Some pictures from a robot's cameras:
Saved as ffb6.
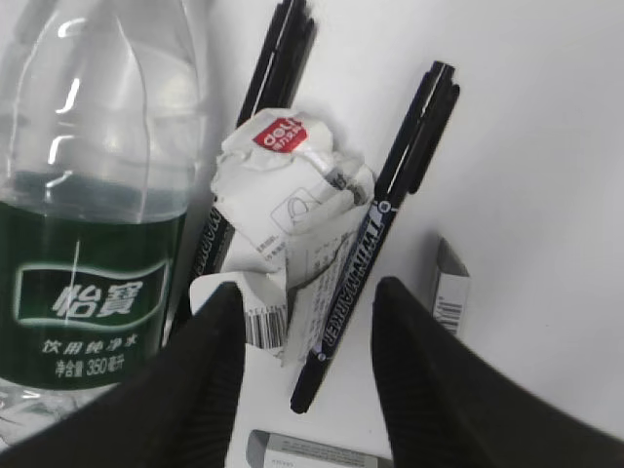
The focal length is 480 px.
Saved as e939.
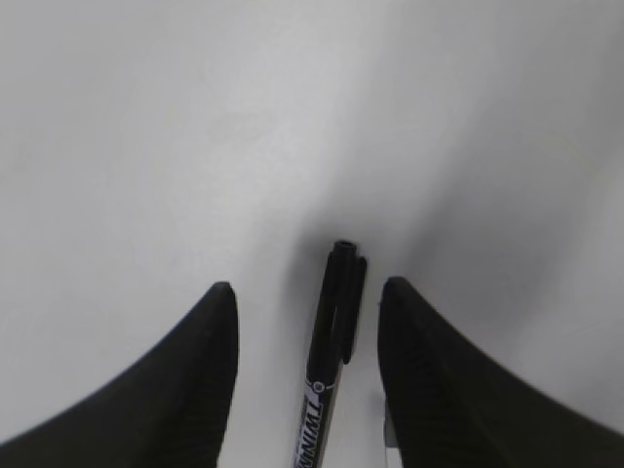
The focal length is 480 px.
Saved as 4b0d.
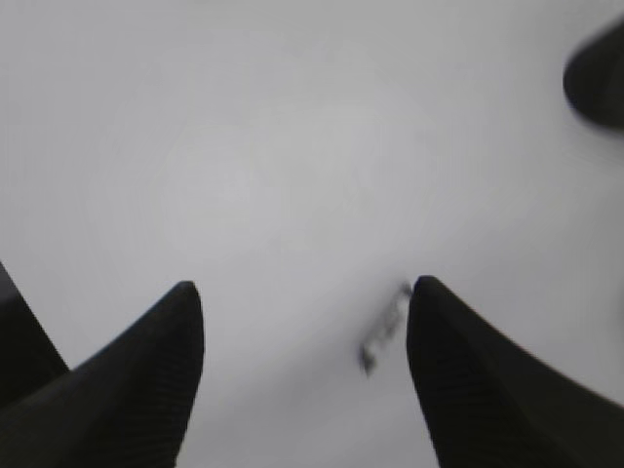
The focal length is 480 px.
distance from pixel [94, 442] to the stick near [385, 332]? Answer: Approx. 26.5 centimetres
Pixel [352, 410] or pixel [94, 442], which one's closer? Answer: Pixel [94, 442]
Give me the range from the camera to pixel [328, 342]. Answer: Approx. 31.2 centimetres
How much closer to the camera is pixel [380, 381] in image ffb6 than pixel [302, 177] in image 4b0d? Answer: 20.5 centimetres
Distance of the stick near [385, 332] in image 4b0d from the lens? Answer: Approx. 31.1 centimetres
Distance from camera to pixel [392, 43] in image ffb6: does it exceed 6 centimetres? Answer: Yep
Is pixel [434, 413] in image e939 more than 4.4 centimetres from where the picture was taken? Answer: Yep
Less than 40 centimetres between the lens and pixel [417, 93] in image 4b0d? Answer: Yep
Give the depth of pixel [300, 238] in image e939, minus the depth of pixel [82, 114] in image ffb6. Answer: 3.5 centimetres
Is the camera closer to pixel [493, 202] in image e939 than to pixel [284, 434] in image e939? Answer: Yep
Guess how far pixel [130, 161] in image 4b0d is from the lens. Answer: Approx. 31.8 centimetres
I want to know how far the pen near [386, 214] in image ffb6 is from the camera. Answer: Approx. 16.1 centimetres
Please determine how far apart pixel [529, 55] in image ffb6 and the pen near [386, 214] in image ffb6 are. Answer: Approx. 6.7 centimetres
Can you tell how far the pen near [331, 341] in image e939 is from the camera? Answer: Approx. 15.8 centimetres
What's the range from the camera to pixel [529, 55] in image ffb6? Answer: Approx. 15.3 centimetres
